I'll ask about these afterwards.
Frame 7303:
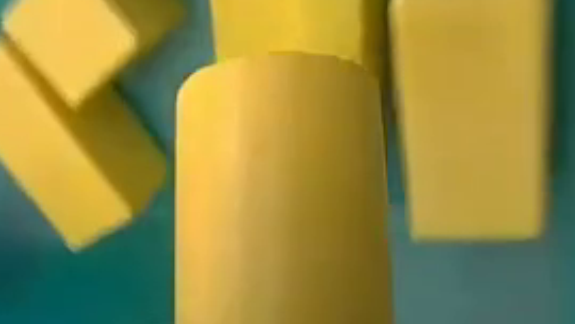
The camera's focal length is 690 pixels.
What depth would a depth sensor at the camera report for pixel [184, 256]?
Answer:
About 3.5 in.
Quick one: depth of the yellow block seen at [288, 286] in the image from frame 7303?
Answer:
About 3.3 in.
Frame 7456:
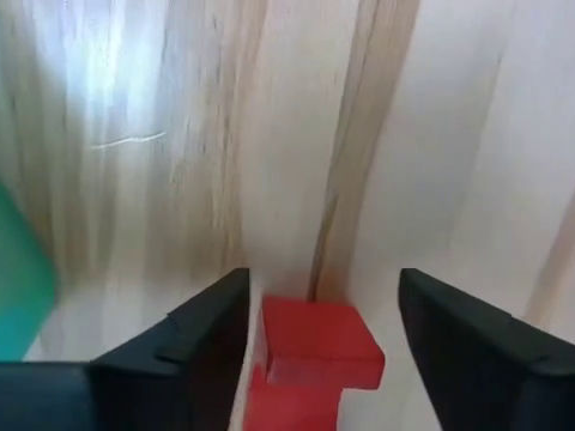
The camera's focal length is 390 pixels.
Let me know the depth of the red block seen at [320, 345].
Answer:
About 3.8 in.
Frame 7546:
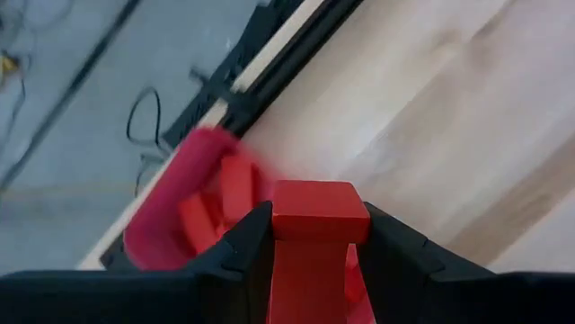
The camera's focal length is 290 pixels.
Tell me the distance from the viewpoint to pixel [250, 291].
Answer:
About 2.5 in.
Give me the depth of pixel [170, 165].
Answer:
About 9.0 in.
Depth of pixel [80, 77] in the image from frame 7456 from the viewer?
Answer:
About 3.7 in.
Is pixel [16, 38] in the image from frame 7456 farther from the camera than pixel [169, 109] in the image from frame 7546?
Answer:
Nope.
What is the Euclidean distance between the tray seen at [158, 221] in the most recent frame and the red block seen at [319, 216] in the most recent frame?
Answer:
About 8.7 in.
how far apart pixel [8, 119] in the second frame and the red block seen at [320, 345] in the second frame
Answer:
About 3.8 in.
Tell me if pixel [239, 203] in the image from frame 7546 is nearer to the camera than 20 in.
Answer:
Yep.
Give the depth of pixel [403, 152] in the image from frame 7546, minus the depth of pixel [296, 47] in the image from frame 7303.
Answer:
3.0 in.
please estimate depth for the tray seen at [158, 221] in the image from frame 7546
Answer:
About 10.3 in.
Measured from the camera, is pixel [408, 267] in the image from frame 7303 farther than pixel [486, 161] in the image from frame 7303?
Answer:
Yep.
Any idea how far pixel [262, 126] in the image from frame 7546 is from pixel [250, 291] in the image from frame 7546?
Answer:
About 9.1 in.
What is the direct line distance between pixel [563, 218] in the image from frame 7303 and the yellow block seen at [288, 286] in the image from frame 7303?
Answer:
About 5.5 in.
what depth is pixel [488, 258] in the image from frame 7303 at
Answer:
About 8.3 in.
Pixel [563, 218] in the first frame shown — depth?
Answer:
About 7.9 in.
